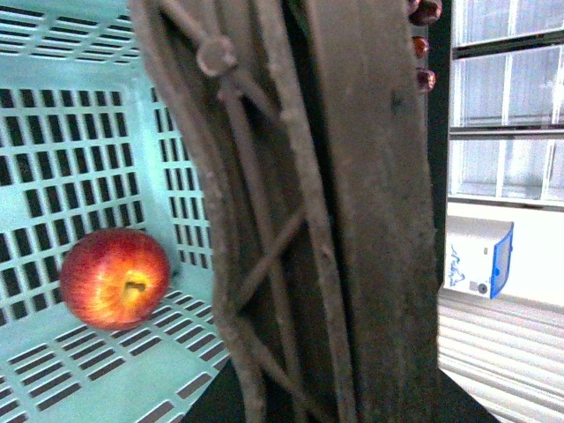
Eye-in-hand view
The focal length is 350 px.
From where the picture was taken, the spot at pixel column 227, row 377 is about 6.3 cm away.
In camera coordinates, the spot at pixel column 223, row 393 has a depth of 5.9 cm.
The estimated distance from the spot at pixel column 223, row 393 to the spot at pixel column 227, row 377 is 0.4 cm.
